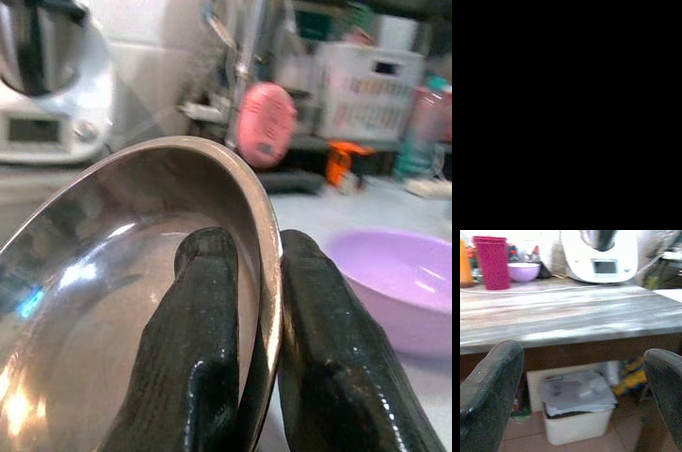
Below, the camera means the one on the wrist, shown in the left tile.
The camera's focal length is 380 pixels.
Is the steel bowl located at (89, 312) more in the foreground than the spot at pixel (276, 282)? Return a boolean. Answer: false
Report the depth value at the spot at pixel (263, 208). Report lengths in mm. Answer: Looks like 98 mm.
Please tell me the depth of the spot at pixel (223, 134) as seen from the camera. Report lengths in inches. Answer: Depth: 29.7 in.
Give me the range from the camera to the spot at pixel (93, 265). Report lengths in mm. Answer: Approximately 178 mm.
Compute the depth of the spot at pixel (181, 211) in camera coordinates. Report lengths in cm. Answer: The depth is 16.3 cm.
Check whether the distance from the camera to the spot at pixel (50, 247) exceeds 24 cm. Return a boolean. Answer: false
